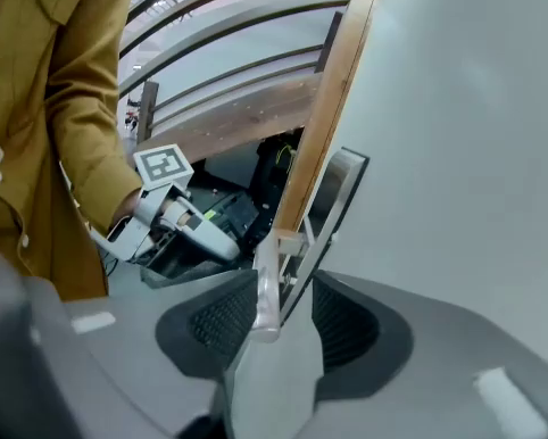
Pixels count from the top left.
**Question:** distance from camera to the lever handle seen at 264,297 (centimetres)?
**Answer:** It's roughly 14.7 centimetres from the lens.

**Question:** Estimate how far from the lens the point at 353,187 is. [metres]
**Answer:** It's about 0.146 metres away.

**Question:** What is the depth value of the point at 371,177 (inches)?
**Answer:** It's 4.9 inches away.

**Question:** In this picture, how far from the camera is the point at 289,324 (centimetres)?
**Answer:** 22.9 centimetres.

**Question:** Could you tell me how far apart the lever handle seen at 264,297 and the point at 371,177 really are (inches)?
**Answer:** About 5.3 inches.

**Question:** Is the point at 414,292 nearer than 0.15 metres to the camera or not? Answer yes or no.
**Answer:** yes

